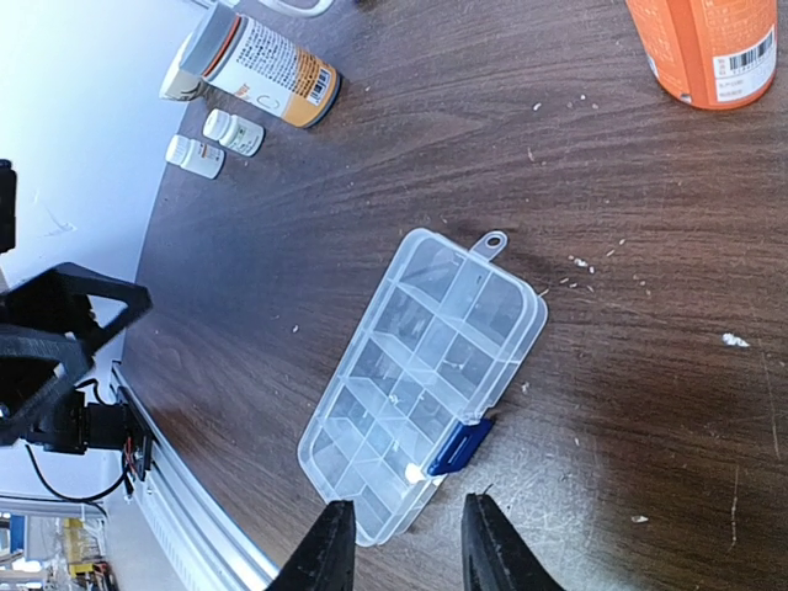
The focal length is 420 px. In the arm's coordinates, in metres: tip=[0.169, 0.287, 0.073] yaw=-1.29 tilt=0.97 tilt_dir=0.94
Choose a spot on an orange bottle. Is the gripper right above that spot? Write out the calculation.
Orange bottle: at (709, 48)
Spot straight below the gripper: (526, 479)
Error right in the image ≈ 0.096 m
Error up in the image ≈ 0.117 m
Image right, in the arm's axes = (cos(yaw), sin(yaw)) = (cos(-1.29), sin(-1.29)) = (0.277, -0.961)
Image up, in the arm's axes = (-sin(yaw), cos(yaw)) = (0.961, 0.277)
Move = error right * image right + error up * image up = 0.096 * (0.277, -0.961) + 0.117 * (0.961, 0.277) = (0.139, -0.060) m
Goal = tip + move = (0.169, 0.287) + (0.139, -0.060) = (0.308, 0.227) m
Length of the move = sqrt(0.139^2 + (-0.060)^2) = 0.151 m
Lined up (within 0.02 m)? 0.151 >= 0.02, so no
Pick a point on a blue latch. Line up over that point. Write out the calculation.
Blue latch: at (466, 437)
Spot straight below the gripper: (526, 479)
Error right in the image ≈ -0.017 m
Error up in the image ≈ 0.016 m
Image right, in the arm's axes = (cos(yaw), sin(yaw)) = (cos(-1.29), sin(-1.29)) = (0.277, -0.961)
Image up, in the arm's axes = (-sin(yaw), cos(yaw)) = (0.961, 0.277)
Move = error right * image right + error up * image up = -0.017 * (0.277, -0.961) + 0.016 * (0.961, 0.277) = (0.011, 0.021) m
Goal = tip + move = (0.169, 0.287) + (0.011, 0.021) = (0.180, 0.308) m
Length of the move = sqrt(0.011^2 + 0.021^2) = 0.024 m
Lined up already (within 0.02 m)? 0.024 >= 0.02, so no
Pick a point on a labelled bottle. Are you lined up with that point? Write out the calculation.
Labelled bottle: at (237, 54)
Spot straight below the gripper: (526, 479)
Error right in the image ≈ -0.115 m
Error up in the image ≈ 0.232 m
Image right, in the arm's axes = (cos(yaw), sin(yaw)) = (cos(-1.29), sin(-1.29)) = (0.277, -0.961)
Image up, in the arm's axes = (-sin(yaw), cos(yaw)) = (0.961, 0.277)
Move = error right * image right + error up * image up = -0.115 * (0.277, -0.961) + 0.232 * (0.961, 0.277) = (0.191, 0.175) m
Goal = tip + move = (0.169, 0.287) + (0.191, 0.175) = (0.360, 0.462) m
Length of the move = sqrt(0.191^2 + 0.175^2) = 0.259 m
Lined up (within 0.02 m)? 0.259 >= 0.02, so no
